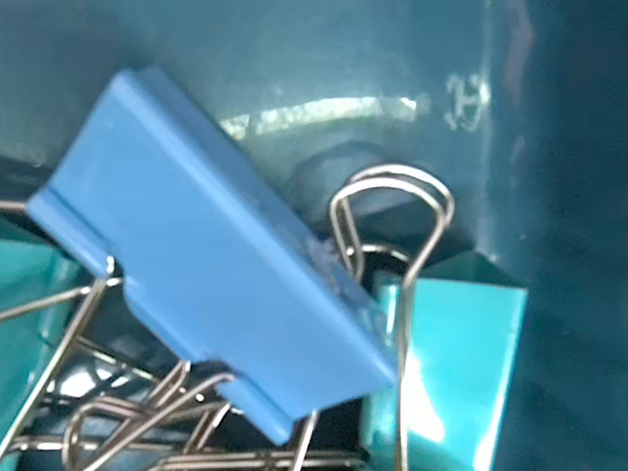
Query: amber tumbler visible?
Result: no
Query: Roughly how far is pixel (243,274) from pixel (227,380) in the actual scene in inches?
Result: 0.7 in
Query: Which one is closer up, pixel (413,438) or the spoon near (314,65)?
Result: I can't spot any spoon.
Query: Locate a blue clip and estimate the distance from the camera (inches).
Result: (218,253), 3.0 in
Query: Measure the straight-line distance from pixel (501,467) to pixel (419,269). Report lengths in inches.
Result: 2.4 in
